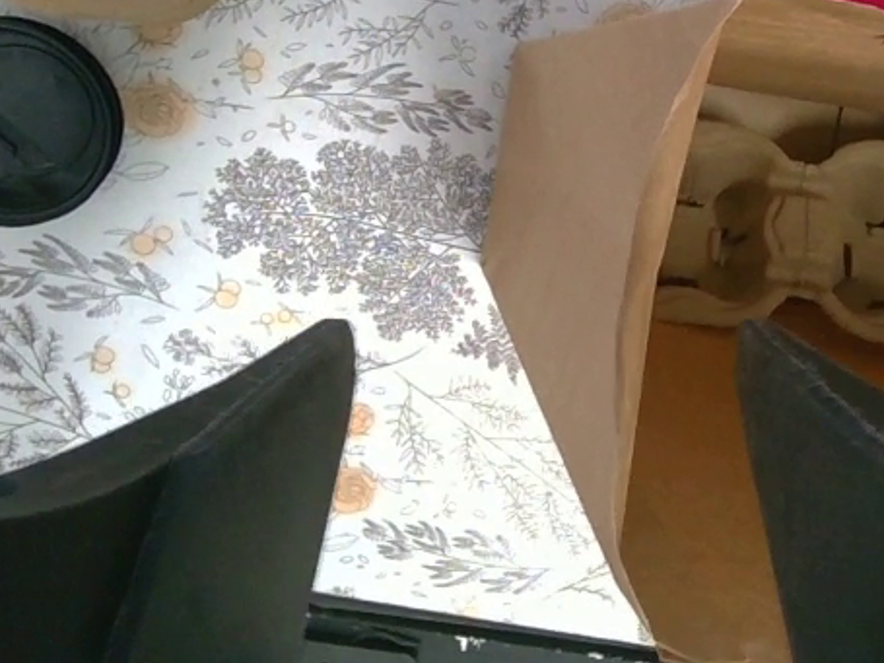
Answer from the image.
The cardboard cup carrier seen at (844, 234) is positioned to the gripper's right.
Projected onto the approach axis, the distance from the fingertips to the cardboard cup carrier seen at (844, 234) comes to 190 mm.
